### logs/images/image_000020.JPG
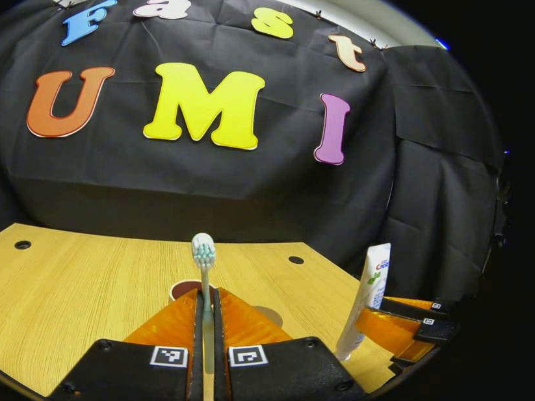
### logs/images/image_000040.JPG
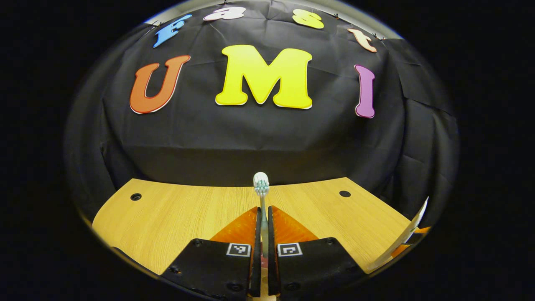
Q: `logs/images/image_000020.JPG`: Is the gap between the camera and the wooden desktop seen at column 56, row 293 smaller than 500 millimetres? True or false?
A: True
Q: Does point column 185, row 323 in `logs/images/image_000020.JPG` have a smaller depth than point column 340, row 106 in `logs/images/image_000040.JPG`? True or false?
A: True
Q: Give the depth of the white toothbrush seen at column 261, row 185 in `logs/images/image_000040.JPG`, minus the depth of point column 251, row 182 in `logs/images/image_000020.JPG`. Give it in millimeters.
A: -478 millimetres
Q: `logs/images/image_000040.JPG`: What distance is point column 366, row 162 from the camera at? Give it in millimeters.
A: Around 529 millimetres
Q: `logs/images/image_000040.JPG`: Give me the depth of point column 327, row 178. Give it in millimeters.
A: Around 548 millimetres
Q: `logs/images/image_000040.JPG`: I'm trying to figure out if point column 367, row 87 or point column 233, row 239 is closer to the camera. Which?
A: Point column 233, row 239
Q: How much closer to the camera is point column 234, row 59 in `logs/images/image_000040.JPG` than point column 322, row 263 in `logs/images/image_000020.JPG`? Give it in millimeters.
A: 311 millimetres
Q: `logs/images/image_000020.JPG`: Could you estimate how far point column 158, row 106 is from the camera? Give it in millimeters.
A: Around 458 millimetres
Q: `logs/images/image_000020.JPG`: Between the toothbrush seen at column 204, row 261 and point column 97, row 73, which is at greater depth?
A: Point column 97, row 73
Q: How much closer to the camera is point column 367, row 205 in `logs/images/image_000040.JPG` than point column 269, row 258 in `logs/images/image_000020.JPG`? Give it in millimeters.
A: 248 millimetres
